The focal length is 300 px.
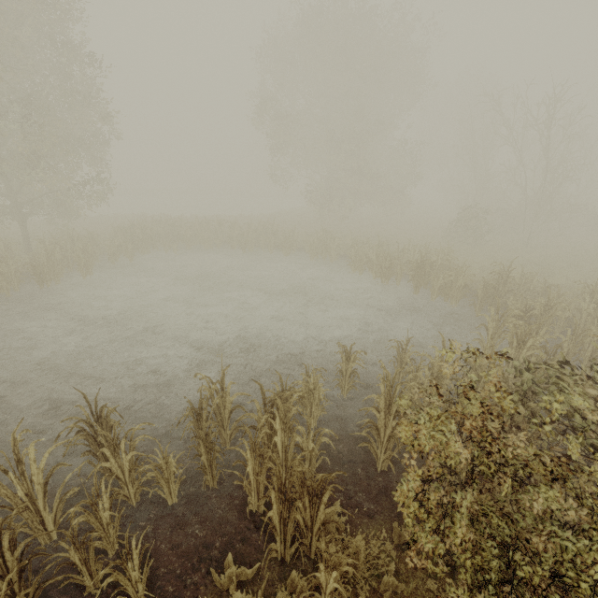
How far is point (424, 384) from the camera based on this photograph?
6.52m

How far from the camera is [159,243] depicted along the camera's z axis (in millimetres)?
21906

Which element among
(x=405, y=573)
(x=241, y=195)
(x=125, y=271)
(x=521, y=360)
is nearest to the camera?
(x=405, y=573)

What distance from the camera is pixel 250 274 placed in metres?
16.2

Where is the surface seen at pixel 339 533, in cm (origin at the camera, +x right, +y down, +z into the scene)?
(61, 355, 451)

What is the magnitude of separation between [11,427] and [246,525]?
559 centimetres

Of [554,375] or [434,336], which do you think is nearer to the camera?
[554,375]

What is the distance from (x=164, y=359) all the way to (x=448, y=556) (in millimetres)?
7803

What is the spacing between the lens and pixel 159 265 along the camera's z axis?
17.1m

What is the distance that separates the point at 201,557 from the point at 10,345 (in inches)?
365

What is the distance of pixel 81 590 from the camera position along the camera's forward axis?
3902 mm

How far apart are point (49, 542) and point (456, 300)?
45.9 feet

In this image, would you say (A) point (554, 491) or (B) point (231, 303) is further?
(B) point (231, 303)

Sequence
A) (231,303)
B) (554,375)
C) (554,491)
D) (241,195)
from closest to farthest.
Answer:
1. (554,491)
2. (554,375)
3. (231,303)
4. (241,195)

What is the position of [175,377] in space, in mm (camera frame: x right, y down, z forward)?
(-3329, 2098, 8039)

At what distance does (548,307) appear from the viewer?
9.24 metres

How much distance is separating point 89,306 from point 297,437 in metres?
11.2

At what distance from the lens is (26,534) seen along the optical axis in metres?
4.49

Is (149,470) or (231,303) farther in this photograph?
(231,303)

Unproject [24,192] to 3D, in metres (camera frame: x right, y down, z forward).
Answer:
(-17.38, -6.72, 18.95)

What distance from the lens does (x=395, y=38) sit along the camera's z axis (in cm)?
2489

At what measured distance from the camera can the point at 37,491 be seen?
4.10 meters
